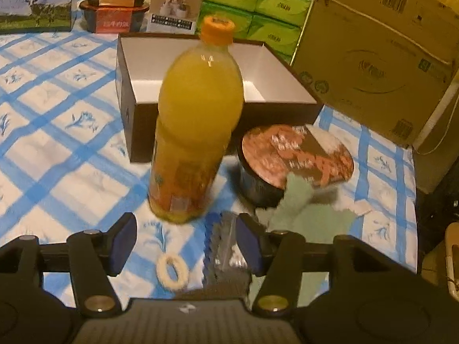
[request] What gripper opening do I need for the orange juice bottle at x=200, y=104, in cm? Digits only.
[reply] 8
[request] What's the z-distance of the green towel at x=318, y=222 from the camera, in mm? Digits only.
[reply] 398
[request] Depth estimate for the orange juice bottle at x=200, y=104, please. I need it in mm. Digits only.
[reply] 275
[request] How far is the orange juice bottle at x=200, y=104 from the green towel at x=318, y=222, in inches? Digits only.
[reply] 11
